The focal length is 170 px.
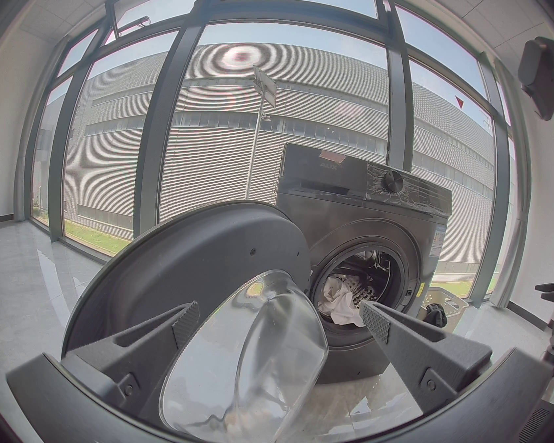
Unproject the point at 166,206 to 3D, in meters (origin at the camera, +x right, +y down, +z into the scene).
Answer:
(-0.693, -0.092, 0.963)

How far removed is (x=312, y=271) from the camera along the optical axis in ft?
1.424

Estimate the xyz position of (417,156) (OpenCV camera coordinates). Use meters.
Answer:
(0.879, -0.404, 0.839)

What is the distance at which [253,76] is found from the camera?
33.83 inches

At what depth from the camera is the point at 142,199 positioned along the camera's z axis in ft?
2.744

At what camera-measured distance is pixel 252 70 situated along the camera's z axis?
33.53 inches

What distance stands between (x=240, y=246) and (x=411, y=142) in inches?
44.06

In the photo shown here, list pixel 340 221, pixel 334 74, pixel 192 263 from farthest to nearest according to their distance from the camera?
1. pixel 334 74
2. pixel 340 221
3. pixel 192 263

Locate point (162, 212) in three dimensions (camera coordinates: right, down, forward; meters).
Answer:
(-0.726, -0.053, 0.965)

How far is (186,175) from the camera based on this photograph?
3.115ft

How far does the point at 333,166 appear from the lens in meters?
0.381

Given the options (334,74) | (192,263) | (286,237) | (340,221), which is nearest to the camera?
(192,263)

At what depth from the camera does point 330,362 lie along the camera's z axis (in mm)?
519

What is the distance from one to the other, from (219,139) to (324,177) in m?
0.799

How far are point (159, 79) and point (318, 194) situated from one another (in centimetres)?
117.6

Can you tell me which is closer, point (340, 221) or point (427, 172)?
point (340, 221)

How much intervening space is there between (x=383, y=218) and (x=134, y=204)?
1210mm

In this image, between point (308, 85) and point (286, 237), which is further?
point (308, 85)

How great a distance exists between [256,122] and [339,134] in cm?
49.0

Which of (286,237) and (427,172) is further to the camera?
(427,172)

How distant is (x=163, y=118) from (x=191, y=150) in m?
0.279

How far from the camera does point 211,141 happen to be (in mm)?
923

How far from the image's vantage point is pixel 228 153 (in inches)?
36.79
